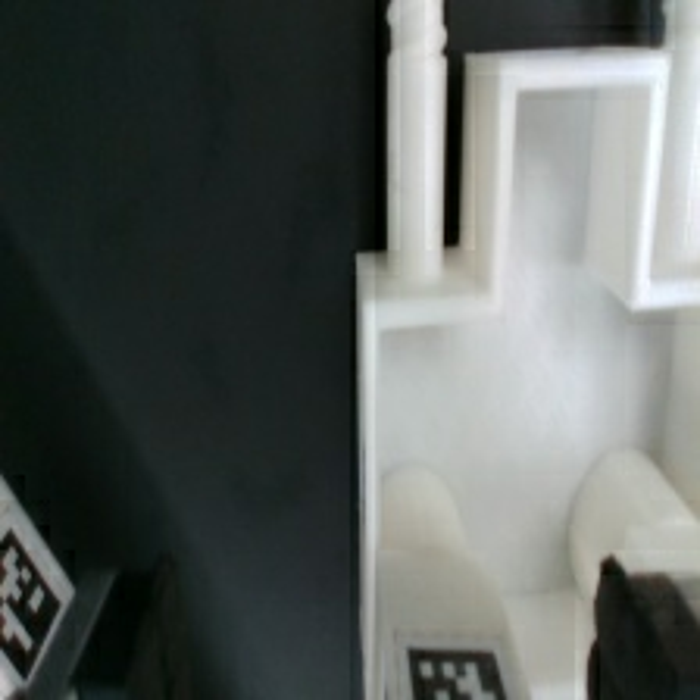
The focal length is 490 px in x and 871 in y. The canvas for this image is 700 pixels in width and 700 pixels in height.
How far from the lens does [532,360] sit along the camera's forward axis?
0.153 m

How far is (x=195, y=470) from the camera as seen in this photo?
157 millimetres

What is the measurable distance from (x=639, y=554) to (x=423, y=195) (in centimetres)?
8.7

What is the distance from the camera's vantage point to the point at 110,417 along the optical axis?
0.499 feet

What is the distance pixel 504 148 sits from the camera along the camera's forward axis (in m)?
0.114

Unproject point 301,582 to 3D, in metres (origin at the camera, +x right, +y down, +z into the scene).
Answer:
(-0.018, 0.045, 0.167)

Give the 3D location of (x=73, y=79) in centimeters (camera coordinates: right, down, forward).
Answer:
(-7.6, -4.0, 13.4)

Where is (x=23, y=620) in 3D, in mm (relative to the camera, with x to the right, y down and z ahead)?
(-96, 45, 143)

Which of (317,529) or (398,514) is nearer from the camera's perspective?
(398,514)

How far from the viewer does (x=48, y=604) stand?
152 millimetres

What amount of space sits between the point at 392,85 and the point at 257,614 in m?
0.107

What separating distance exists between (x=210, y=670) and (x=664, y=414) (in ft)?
0.517

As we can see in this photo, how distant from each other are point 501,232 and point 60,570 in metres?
0.148

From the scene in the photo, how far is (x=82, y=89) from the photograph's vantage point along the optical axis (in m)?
0.134

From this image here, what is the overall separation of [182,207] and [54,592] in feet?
0.266

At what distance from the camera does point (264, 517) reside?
16.1 centimetres

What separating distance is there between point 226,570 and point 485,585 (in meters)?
0.086

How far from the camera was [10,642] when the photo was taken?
0.451ft

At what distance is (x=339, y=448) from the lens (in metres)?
0.158
